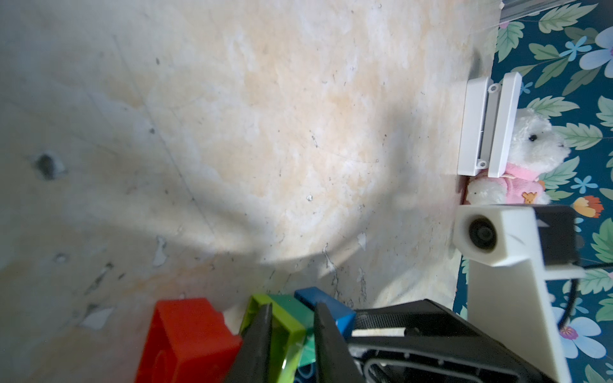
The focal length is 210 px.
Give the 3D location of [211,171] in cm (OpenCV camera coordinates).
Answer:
(-3.4, -0.8, 8.6)

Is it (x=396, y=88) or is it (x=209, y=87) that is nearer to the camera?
(x=209, y=87)

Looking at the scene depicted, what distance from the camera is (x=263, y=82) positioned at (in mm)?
97

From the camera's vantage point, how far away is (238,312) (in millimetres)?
105

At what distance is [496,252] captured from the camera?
0.102 m

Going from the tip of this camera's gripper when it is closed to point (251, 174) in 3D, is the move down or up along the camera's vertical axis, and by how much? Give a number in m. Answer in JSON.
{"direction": "up", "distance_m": 0.058}

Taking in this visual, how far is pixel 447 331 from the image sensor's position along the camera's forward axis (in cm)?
13.1

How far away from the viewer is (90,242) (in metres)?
0.065

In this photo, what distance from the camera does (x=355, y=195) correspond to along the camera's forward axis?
6.26 inches

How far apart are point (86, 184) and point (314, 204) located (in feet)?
0.327

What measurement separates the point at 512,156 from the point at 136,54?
51.7 cm

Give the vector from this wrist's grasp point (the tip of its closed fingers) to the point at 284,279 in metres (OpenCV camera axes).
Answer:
(-0.006, -0.004, 0.027)

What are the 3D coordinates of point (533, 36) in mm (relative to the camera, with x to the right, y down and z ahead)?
(523, -322, 469)

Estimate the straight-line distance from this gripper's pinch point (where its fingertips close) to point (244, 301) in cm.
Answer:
2.8

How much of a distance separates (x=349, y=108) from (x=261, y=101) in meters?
0.069

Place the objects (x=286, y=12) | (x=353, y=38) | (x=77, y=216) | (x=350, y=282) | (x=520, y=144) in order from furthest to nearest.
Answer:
1. (x=520, y=144)
2. (x=350, y=282)
3. (x=353, y=38)
4. (x=286, y=12)
5. (x=77, y=216)

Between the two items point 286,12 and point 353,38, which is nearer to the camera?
point 286,12

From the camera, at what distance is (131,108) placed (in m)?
0.068

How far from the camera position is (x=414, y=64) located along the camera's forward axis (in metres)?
0.202

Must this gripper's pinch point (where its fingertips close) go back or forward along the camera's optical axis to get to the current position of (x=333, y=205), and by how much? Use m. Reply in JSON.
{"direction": "forward", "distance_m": 0.047}

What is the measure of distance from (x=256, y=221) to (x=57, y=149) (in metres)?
0.070

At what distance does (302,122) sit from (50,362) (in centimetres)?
12.3

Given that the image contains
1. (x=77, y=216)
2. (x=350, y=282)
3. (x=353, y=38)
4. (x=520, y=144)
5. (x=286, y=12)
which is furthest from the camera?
(x=520, y=144)

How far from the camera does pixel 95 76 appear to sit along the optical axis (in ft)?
0.201

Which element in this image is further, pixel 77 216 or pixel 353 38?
pixel 353 38

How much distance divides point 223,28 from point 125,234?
0.258ft

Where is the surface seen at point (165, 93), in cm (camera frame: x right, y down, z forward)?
(-4.4, -3.2, 7.3)
